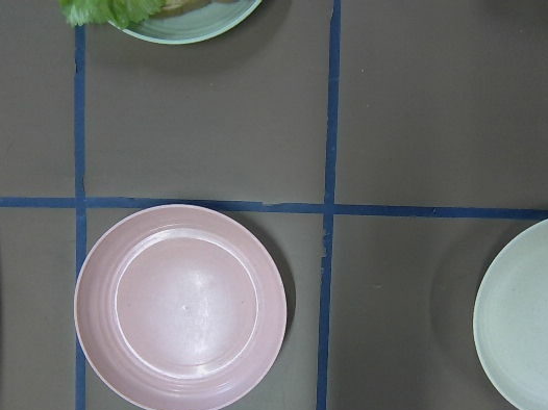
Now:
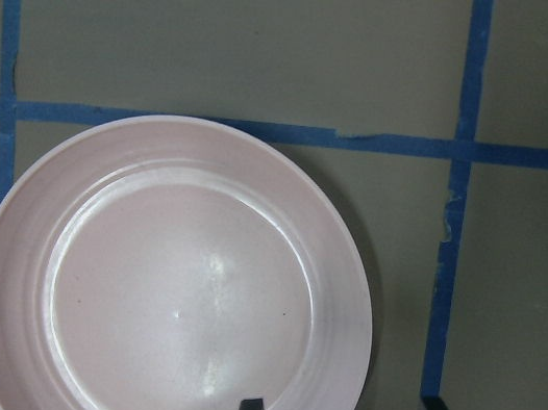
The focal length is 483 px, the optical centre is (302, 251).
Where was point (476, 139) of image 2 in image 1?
[335, 202]
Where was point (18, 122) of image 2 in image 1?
[87, 209]
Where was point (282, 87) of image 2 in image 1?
[232, 182]
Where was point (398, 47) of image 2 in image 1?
[290, 158]
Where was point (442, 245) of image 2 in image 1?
[322, 258]
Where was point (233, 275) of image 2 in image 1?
[213, 283]
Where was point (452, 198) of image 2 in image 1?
[325, 233]
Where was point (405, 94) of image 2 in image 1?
[296, 181]
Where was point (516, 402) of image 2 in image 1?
[369, 338]
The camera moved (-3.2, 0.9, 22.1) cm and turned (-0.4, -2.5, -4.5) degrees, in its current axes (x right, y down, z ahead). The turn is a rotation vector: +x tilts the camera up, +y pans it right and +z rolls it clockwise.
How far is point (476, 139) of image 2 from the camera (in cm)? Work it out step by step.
Match in image 1: (335, 202)
Lens distortion: small
Without the rotation = (335, 202) rotated by (0.4, 2.5, 4.5) degrees = (360, 202)
Shift in x = 360 - 476 = -116 px
Pixels from centre = 360 - 302 = 58 px
Depth = (focal length * move right - pixels from centre * move ahead) / shift = (483 * (-3.2) - 58 * 22.1) / (-116) = (-1545.6 - 1281.8) / (-116) = -2827.4 / (-116) = 24.4 cm
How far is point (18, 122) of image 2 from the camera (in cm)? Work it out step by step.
Match in image 1: (87, 209)
Lens distortion: small
Without the rotation = (87, 209) rotated by (0.4, 2.5, 4.5) degrees = (116, 191)
Shift in x = 116 - 18 = 98 px
Pixels from centre = 116 - 302 = -186 px
Depth = (focal length * move right - pixels from centre * move ahead) / shift = (483 * (-3.2) - (-186) * 22.1) / 98 = (-1545.6 - (-4110.6)) / 98 = 2565 / 98 = 26.2 cm
